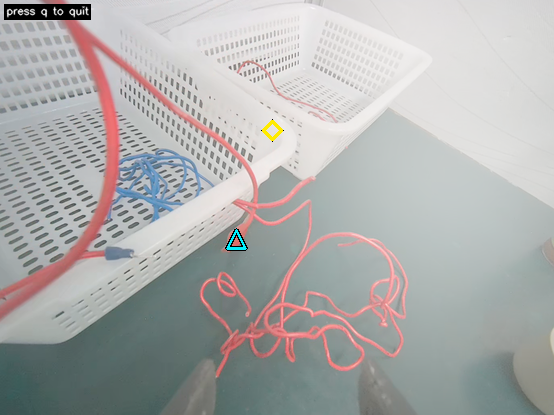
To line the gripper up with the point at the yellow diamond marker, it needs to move 0.9 centimeters to the left.
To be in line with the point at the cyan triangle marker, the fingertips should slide 4.8 centimeters to the left.
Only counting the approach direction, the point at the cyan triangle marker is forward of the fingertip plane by 18.3 centimeters.
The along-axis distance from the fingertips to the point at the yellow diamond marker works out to 19.5 centimeters.
